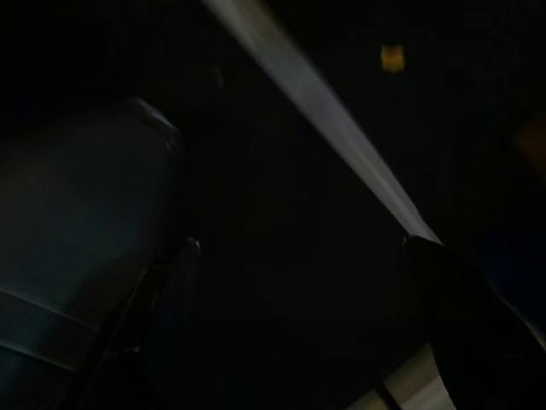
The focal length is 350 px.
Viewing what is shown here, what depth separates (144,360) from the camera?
0.224 ft

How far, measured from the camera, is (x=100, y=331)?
71 mm

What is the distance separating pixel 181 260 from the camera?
0.097m

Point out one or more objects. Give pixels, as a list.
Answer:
- pale strip [316,111]
- small yellow scrap [392,56]

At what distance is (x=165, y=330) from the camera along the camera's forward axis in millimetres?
79
